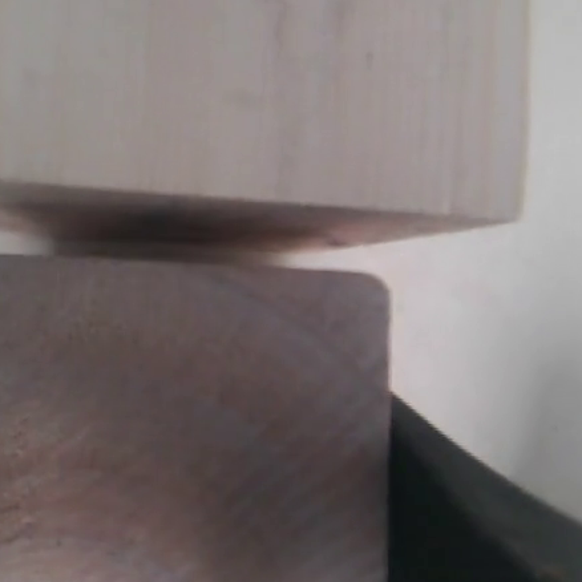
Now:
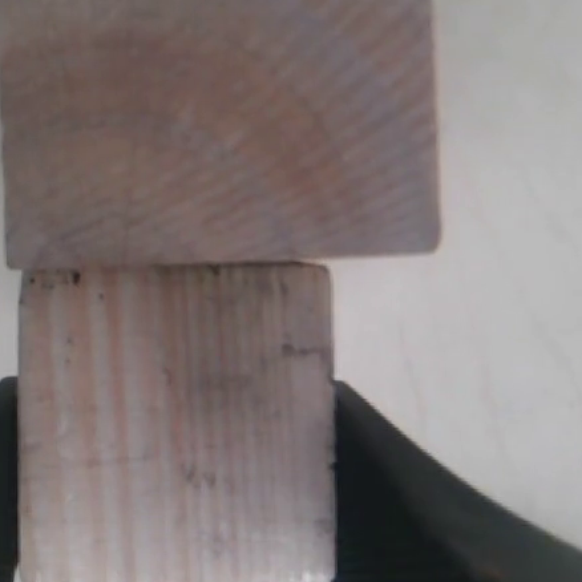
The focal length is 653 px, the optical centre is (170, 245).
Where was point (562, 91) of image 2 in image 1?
[490, 296]
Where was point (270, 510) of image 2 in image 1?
out of view
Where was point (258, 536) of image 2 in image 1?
out of view
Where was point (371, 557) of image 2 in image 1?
on the gripper
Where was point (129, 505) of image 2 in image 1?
out of view
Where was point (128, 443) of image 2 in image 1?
out of view
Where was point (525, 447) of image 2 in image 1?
out of view
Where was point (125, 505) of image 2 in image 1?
out of view
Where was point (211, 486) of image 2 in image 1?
out of view
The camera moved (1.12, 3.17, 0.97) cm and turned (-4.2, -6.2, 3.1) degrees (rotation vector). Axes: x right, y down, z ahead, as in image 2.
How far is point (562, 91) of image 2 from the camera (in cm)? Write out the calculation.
In image 1: (490, 296)
Lens distortion: small
Without the rotation = (490, 296) rotated by (4.2, 6.2, -3.1) degrees = (583, 229)
Shift in y = 229 - 91 = 138 px
Pixels from centre = 229 - 245 = -16 px
Depth = (focal length * move down - pixels from centre * move ahead) / shift = (653 * 3.17 - (-16) * 0.97) / 138 = (2070.01 - (-15.52)) / 138 = 2085.53 / 138 = 15.1 cm
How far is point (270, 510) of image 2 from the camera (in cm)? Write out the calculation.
In image 1: out of view, so can't triangulate
Depth: about 9.7 cm
